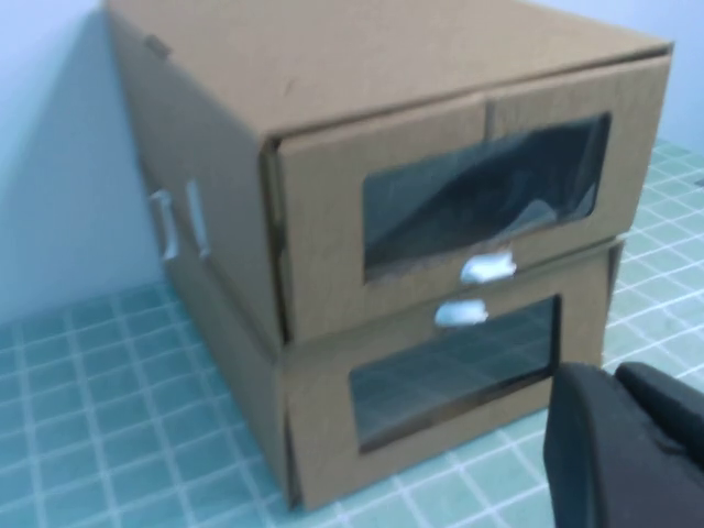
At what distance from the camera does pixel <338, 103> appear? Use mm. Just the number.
369

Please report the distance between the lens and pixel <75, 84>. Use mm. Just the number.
643

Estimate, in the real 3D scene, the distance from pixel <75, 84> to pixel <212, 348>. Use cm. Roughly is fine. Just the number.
28

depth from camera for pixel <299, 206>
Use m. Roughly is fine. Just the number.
0.36

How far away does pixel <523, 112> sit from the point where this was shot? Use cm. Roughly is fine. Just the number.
40

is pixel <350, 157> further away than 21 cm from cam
Yes.

